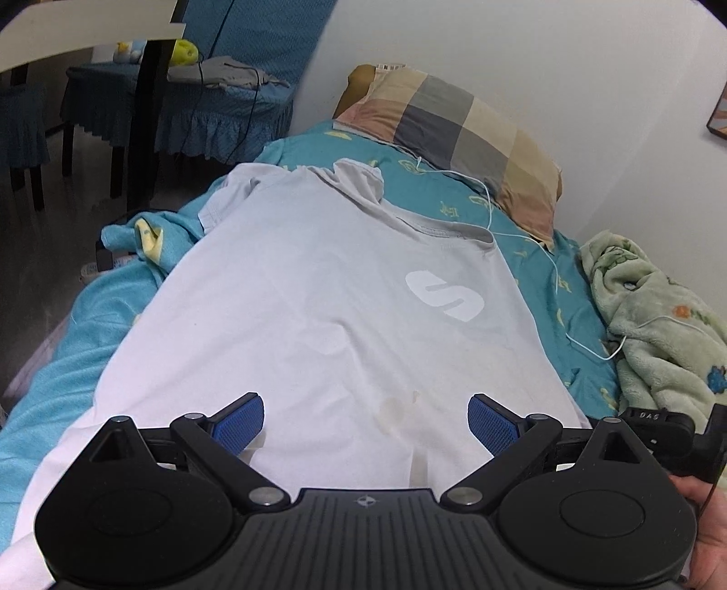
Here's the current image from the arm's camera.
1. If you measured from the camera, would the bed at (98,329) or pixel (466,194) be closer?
bed at (98,329)
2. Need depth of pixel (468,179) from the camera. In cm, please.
84.3
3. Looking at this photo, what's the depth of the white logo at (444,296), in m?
0.382
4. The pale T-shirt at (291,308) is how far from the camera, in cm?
26.1
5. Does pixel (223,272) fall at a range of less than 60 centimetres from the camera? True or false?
True.
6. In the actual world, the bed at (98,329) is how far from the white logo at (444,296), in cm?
34.7
